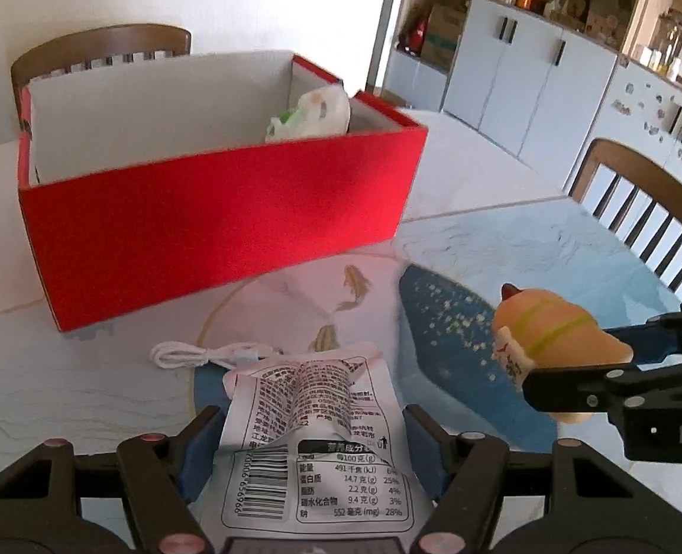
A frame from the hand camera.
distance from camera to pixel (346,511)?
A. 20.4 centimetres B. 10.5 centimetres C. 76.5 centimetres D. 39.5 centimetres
B
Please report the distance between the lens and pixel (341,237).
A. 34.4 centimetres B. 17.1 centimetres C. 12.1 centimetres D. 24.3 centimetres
A
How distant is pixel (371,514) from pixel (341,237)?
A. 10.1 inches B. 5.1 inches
A
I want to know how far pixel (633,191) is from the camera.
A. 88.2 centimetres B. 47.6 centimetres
A
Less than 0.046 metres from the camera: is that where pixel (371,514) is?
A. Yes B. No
B
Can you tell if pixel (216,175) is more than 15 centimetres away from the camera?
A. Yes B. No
A
